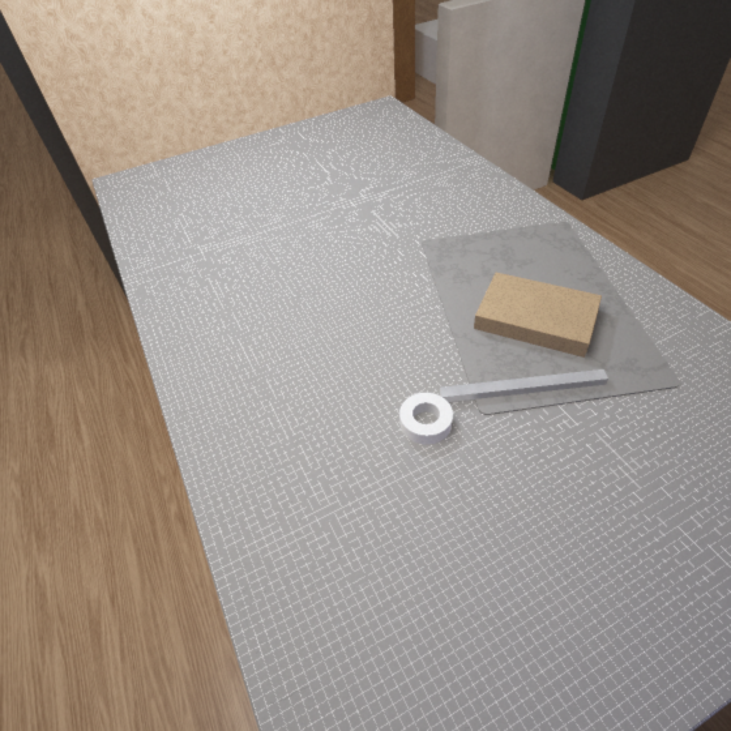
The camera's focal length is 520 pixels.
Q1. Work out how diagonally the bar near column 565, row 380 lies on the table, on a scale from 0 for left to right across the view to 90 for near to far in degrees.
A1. 5

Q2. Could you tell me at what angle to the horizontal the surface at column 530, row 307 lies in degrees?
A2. 0

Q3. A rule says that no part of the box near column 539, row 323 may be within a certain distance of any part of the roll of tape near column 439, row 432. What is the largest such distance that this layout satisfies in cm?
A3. 13.8

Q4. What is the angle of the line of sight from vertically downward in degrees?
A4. 42

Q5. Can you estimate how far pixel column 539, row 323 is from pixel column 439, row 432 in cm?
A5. 21.2

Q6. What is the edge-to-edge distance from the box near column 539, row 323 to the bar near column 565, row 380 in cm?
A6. 3.0

